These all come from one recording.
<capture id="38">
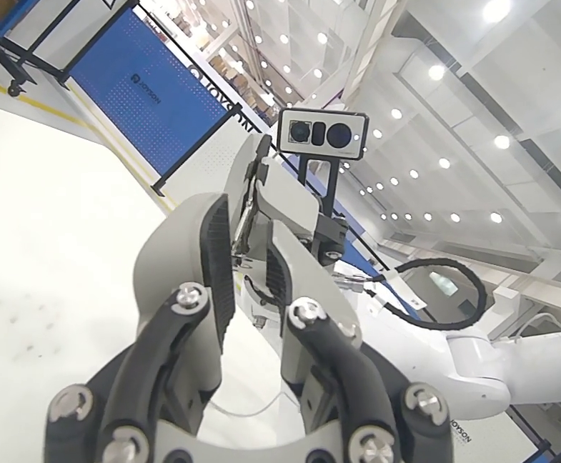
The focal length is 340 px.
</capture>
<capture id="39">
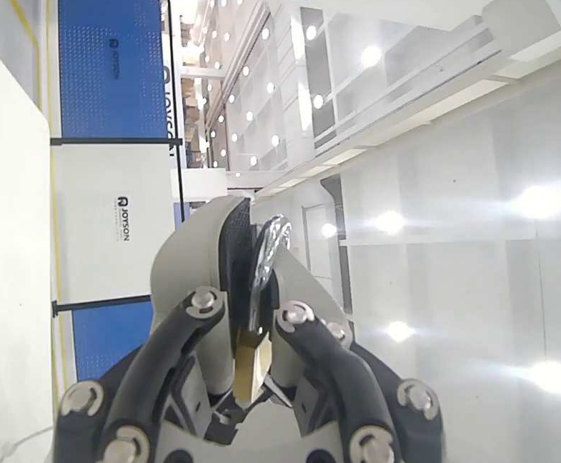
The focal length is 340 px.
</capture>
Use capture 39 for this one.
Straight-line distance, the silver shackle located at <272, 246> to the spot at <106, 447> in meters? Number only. 0.08
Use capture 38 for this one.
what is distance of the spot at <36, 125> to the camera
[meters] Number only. 0.48
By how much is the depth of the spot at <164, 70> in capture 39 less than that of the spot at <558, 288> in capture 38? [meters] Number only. 2.10
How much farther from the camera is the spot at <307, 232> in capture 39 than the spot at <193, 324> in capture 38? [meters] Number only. 6.72
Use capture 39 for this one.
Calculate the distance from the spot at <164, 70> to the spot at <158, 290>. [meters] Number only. 3.54
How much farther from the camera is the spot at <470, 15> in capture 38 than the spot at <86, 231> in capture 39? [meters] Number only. 1.36
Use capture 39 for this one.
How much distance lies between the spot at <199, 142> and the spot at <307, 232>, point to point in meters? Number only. 2.74
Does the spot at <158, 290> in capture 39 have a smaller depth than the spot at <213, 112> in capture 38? Yes.
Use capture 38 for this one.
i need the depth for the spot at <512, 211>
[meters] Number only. 5.92
